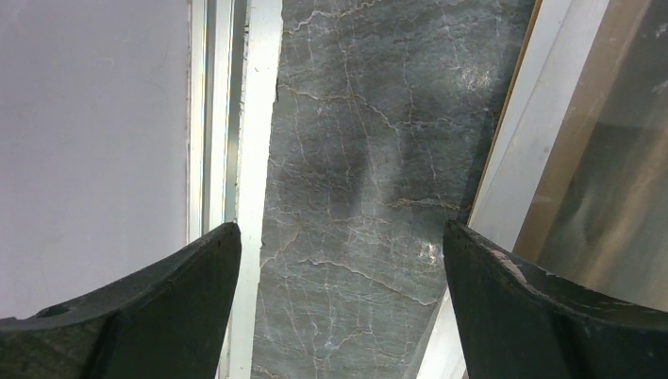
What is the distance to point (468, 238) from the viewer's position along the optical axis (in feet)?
0.399

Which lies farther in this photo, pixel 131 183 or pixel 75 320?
pixel 131 183

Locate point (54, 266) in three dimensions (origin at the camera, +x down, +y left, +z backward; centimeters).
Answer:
(3.6, 13.0, -19.3)

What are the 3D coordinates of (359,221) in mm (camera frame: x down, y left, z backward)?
(13, -11, -165)

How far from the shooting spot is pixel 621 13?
110 mm

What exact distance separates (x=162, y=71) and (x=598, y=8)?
0.201 metres

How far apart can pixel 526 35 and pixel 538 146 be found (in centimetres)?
3.5

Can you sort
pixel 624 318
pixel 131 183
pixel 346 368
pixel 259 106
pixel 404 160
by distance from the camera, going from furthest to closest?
1. pixel 131 183
2. pixel 346 368
3. pixel 259 106
4. pixel 404 160
5. pixel 624 318

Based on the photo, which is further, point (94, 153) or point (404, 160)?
point (94, 153)

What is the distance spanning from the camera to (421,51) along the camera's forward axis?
135 mm

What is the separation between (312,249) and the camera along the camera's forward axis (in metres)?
0.178

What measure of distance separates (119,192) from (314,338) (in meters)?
0.127

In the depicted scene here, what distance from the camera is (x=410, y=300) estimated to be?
0.167 metres

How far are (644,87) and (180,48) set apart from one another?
8.46 inches

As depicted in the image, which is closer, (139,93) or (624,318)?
(624,318)

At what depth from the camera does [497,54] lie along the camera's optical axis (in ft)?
0.412

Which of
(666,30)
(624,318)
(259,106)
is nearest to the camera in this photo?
(624,318)

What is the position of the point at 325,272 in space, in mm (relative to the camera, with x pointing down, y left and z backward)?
(36, 4, -180)

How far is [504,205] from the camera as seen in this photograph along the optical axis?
0.456ft

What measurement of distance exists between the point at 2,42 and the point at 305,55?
4.28 inches

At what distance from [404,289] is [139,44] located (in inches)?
6.75

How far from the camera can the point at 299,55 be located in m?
0.153

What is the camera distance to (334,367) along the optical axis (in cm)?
19.5
